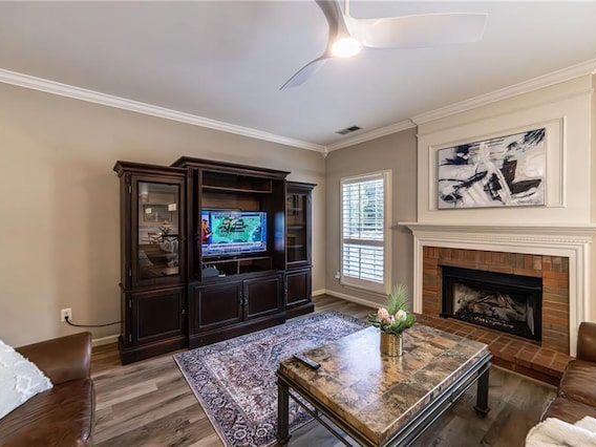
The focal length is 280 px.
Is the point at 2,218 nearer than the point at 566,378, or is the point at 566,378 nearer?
the point at 566,378

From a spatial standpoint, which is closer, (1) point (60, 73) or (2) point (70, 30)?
(2) point (70, 30)

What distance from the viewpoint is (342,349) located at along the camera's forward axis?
72.5 inches

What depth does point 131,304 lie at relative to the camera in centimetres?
264

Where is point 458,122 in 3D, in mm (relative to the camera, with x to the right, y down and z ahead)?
(1852, -1172, 3197)

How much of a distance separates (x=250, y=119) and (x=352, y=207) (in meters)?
2.05

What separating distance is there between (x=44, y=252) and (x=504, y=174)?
15.2 feet

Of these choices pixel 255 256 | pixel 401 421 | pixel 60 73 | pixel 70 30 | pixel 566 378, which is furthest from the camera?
pixel 255 256

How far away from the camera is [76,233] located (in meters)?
2.83

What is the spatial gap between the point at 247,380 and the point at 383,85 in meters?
2.99

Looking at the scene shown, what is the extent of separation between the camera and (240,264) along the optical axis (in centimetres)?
375

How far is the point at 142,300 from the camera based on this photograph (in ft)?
8.84

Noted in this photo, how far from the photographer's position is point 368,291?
4219mm

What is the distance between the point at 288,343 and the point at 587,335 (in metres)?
2.39

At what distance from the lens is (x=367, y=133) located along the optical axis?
13.6ft

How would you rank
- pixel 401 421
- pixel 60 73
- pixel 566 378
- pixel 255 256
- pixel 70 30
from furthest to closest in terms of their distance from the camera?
pixel 255 256 > pixel 60 73 > pixel 70 30 > pixel 566 378 > pixel 401 421

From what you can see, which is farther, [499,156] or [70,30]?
[499,156]

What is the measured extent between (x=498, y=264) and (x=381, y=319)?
1.97 meters

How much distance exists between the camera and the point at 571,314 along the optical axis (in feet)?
8.09

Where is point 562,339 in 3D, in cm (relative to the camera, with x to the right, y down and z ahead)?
(240, 105, 250)

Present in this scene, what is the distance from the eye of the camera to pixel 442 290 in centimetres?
340

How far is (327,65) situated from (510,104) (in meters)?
1.97

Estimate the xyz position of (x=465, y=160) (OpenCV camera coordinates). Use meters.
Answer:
(1.90, -0.72, 3.13)
